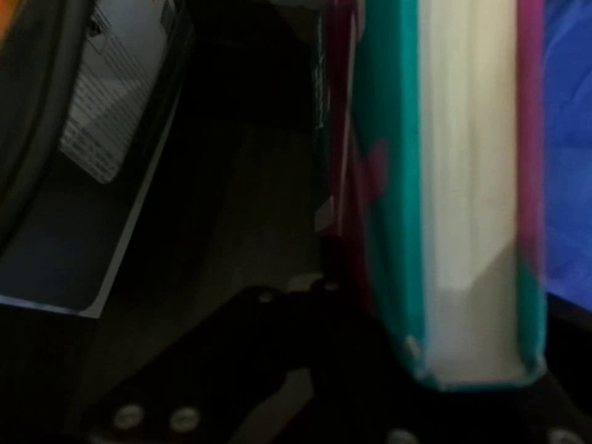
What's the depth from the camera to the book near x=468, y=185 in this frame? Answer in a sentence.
Relative to the camera, the book near x=468, y=185 sits at a depth of 7.2cm.
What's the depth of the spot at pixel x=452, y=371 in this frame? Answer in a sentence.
Relative to the camera, the spot at pixel x=452, y=371 sits at a depth of 7.5cm.
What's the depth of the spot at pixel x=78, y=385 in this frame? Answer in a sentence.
Relative to the camera, the spot at pixel x=78, y=385 sits at a depth of 30.8cm.
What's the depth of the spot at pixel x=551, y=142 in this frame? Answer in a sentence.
Relative to the camera, the spot at pixel x=551, y=142 sits at a depth of 17.1cm.
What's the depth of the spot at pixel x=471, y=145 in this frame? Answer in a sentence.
Relative to the camera, the spot at pixel x=471, y=145 sits at a depth of 7.1cm.
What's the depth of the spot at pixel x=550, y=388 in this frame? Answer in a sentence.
Relative to the camera, the spot at pixel x=550, y=388 sits at a depth of 8.0cm.
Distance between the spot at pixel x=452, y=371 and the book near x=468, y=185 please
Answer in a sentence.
A straight line from the spot at pixel x=452, y=371 to the book near x=468, y=185 would be 3.1cm long.
